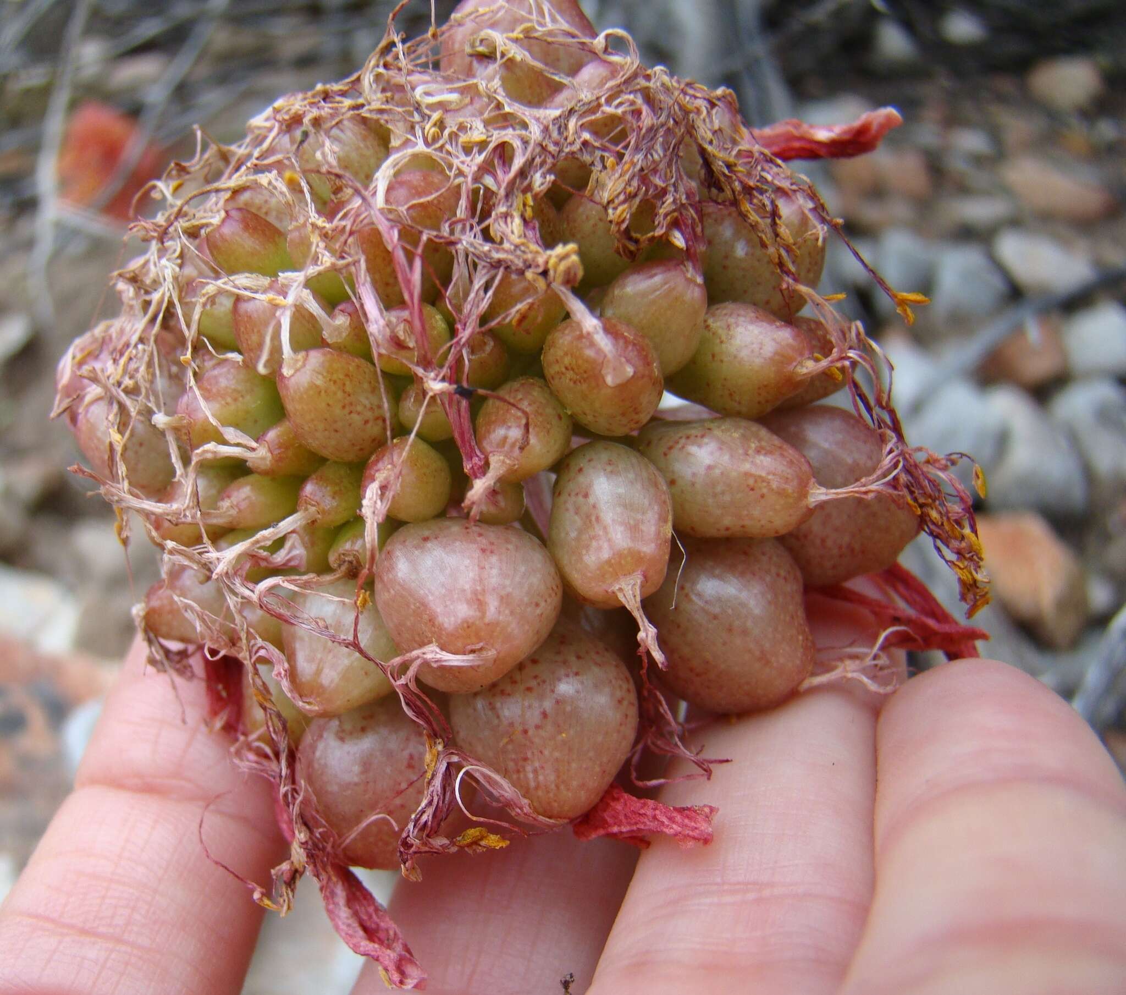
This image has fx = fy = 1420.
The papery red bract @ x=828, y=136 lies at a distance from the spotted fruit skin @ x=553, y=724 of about 0.055 m.
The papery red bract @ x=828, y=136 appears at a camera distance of 0.119 m.
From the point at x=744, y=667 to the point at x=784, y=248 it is 0.032 m.
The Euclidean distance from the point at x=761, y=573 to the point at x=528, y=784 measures 0.023 m.
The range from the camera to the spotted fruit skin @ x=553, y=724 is 0.101 m.
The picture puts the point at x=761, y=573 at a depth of 0.107 m.
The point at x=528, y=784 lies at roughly 0.101 m from the camera.
